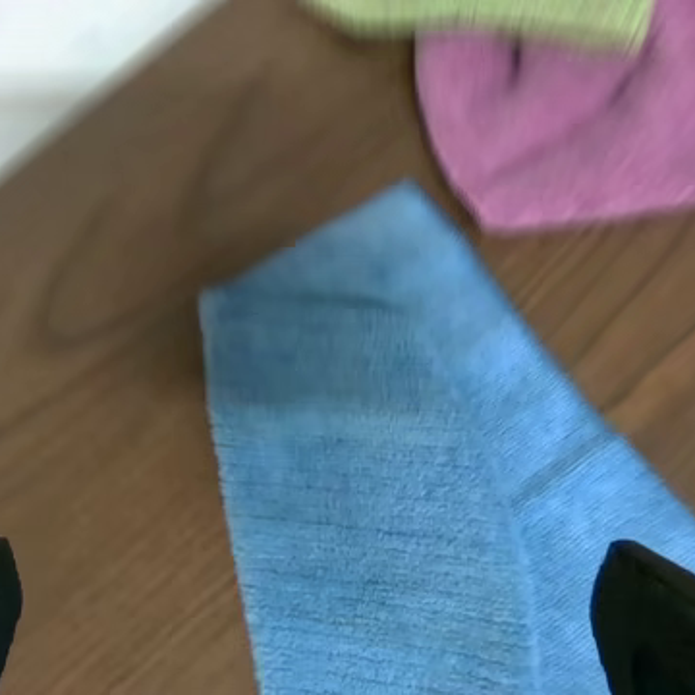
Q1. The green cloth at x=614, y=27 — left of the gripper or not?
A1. No

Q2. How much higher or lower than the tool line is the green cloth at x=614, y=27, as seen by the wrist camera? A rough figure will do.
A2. 8 centimeters up

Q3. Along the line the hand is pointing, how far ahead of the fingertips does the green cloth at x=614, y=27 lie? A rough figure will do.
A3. 27 centimeters

